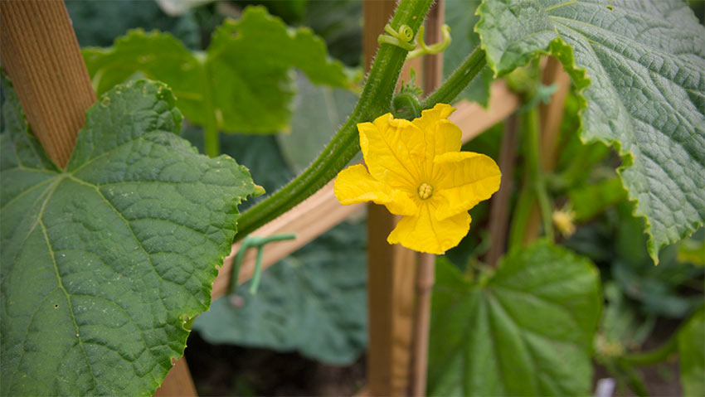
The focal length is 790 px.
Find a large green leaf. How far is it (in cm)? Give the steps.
Position in the image: (225, 71)
Edges: (88, 66), (344, 74)
Size in the image = √((344 - 88)² + (74 - 66)²) = 256 px
Real size ≈ 12.9 cm
Distance from the camera = focal length · real size / size in the image = 790 · 12.9 / 256 = 39.8 cm
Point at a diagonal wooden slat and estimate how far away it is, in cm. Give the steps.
Position in the image: (333, 210)
Edges: (211, 295), (514, 94)
Size in the image = √((514 - 211)² + (295 - 94)²) = 364 px
Real size ≈ 15.4 cm
Distance from the camera = focal length · real size / size in the image = 790 · 15.4 / 364 = 33.4 cm
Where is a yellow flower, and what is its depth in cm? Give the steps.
Position in the image: (419, 178)
Edges: (357, 128), (469, 208)
Size in the image = √((469 - 357)² + (208 - 128)²) = 138 px
Real size ≈ 4.2 cm
Distance from the camera = focal length · real size / size in the image = 790 · 4.2 / 138 = 24.0 cm
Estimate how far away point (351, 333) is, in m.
0.471
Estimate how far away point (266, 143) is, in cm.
51.0
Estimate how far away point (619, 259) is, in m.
0.600
